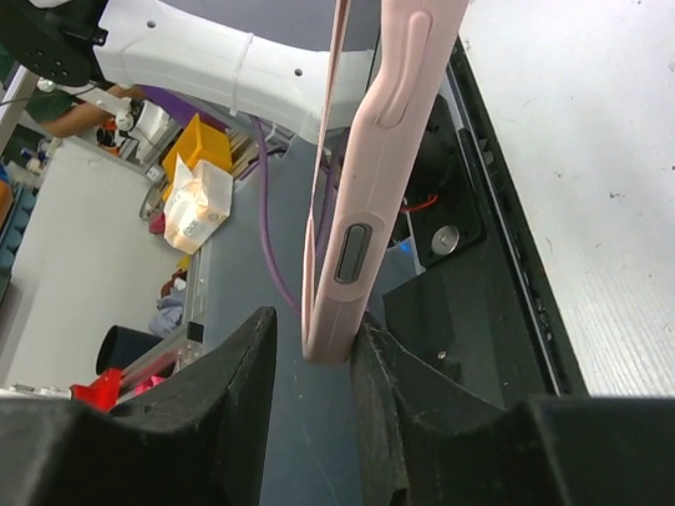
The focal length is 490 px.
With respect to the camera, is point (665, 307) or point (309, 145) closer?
point (665, 307)

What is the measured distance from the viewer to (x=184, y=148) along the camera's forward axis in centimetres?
95.3

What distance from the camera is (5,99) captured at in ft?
2.460

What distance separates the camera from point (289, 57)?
0.395 meters

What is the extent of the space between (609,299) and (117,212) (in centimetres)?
281.5

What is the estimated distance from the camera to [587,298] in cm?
34.7

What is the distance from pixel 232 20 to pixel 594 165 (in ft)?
1.654

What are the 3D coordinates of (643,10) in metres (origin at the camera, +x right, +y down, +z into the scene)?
(0.245, -0.194, 0.399)

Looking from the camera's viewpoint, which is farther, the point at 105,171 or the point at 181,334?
the point at 105,171

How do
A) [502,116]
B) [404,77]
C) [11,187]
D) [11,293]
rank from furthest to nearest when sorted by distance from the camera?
[11,187], [11,293], [502,116], [404,77]

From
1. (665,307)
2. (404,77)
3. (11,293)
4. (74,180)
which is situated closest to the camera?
(404,77)

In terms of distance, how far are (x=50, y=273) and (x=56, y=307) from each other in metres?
0.177

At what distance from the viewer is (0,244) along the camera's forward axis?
222.1cm

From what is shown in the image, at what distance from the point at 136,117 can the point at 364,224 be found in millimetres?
1431

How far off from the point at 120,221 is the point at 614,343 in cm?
279.2

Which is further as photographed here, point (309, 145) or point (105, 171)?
point (105, 171)

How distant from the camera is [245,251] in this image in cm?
76.6

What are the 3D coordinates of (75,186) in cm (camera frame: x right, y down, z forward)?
(-144.4, -36.7, 264.5)

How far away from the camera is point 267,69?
390mm

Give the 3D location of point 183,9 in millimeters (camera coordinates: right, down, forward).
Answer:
(-197, -311, 620)

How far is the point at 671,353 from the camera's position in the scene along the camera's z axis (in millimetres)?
297

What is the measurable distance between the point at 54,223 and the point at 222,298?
6.954ft

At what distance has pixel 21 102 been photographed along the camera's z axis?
0.795 m
